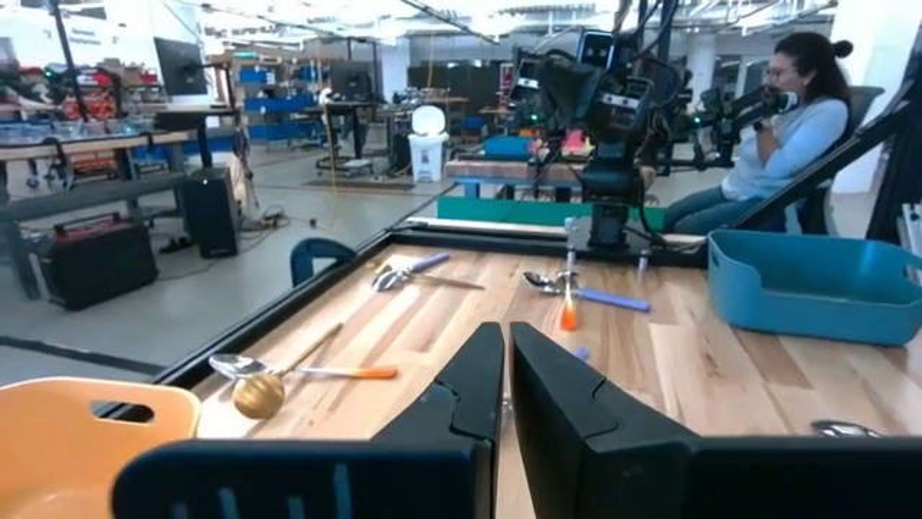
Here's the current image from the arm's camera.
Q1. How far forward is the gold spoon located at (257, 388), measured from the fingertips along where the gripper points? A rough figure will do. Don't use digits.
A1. twenty-three centimetres

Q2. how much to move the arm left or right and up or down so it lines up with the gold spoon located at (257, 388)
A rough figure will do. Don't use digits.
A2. left by eighteen centimetres, then down by seventeen centimetres

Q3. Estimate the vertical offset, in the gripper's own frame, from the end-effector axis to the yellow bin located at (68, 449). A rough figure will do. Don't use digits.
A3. down by sixteen centimetres

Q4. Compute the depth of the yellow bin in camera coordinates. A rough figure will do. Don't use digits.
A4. twenty-nine centimetres

